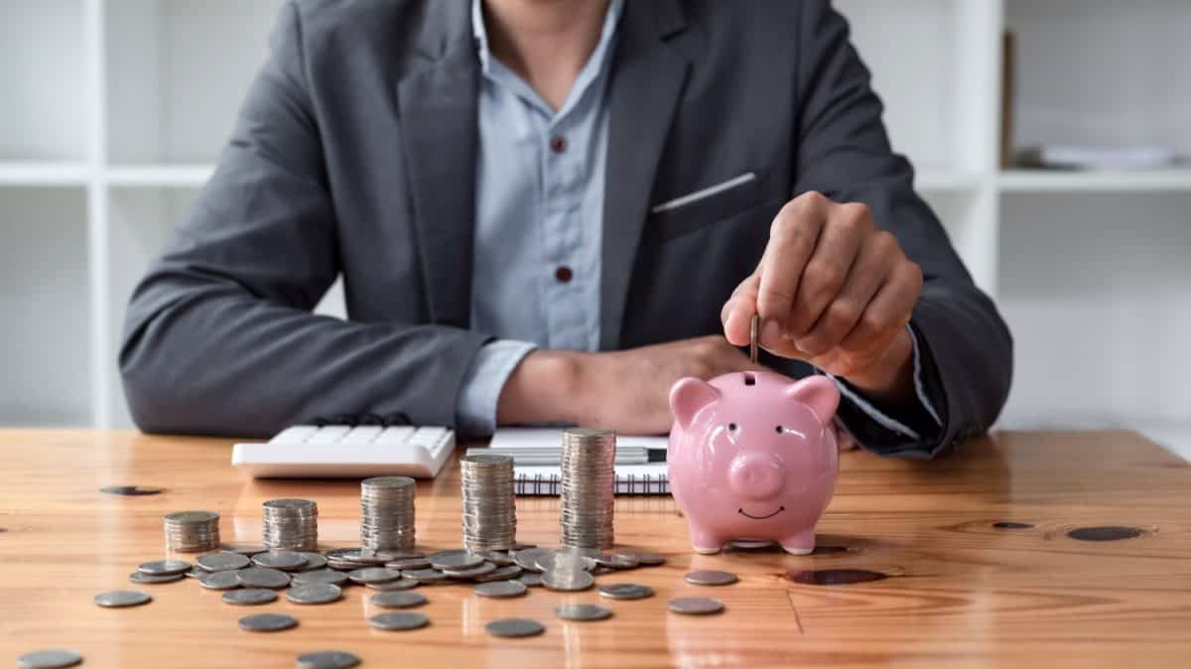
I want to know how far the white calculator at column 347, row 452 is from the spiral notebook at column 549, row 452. 11.5 cm
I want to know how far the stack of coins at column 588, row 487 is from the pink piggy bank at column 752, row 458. 8.4 cm
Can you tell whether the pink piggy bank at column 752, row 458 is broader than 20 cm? Nope
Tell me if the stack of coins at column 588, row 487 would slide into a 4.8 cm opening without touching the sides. Yep
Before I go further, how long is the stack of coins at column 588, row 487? 5.9 cm
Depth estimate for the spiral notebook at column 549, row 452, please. 120.1 cm
